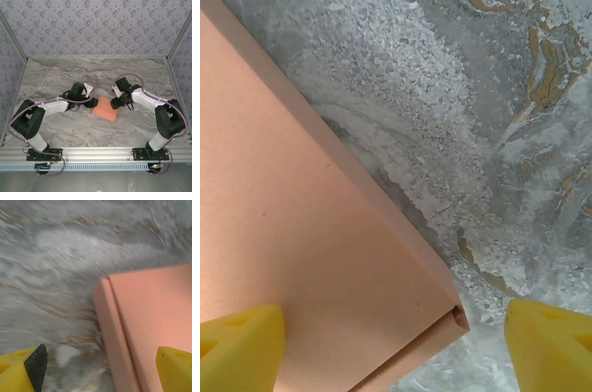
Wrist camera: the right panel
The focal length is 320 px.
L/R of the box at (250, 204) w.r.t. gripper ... left
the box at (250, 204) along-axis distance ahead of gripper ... 1 cm
